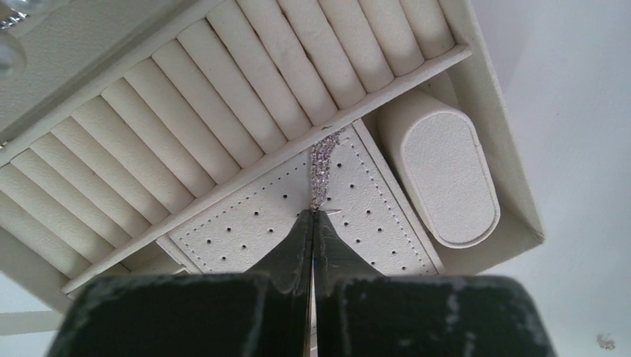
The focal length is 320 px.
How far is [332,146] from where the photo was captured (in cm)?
13.8

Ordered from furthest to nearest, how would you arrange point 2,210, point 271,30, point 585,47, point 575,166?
1. point 575,166
2. point 585,47
3. point 2,210
4. point 271,30

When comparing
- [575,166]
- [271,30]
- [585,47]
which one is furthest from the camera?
[575,166]

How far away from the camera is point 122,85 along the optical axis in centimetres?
12.9

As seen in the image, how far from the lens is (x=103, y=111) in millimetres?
133

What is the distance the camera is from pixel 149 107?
0.438ft

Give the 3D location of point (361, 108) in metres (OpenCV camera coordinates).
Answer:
(0.018, -0.028, 0.128)

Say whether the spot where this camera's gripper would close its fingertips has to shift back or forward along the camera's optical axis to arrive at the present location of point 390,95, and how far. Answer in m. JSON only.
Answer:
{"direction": "back", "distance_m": 0.023}

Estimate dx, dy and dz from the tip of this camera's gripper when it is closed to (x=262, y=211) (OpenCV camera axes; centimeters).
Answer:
(-2.4, -0.3, 0.1)

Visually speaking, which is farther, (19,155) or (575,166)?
(575,166)

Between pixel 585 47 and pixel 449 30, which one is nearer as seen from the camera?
pixel 449 30

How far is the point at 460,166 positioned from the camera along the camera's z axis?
0.133 metres

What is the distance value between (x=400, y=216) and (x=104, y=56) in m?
0.136

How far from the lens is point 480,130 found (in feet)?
0.502

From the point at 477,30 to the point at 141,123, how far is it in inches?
5.33

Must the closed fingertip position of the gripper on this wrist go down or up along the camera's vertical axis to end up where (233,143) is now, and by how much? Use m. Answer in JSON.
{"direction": "up", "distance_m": 0.034}

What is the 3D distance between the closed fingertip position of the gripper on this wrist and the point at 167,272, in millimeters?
82

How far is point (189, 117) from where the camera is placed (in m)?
0.136

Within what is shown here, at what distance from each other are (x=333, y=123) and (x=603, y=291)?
0.325 m

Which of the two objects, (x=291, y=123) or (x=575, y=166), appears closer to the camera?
(x=291, y=123)

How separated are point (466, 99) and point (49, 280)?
0.222 metres

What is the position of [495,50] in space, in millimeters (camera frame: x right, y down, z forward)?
(108, -79, 193)

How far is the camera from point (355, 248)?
16.1 centimetres

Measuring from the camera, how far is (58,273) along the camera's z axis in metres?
0.162

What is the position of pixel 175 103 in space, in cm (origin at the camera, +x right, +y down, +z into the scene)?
(-5.9, -3.2, 13.3)

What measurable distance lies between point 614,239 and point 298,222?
0.954 feet

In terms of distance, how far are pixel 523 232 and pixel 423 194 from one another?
0.063 meters
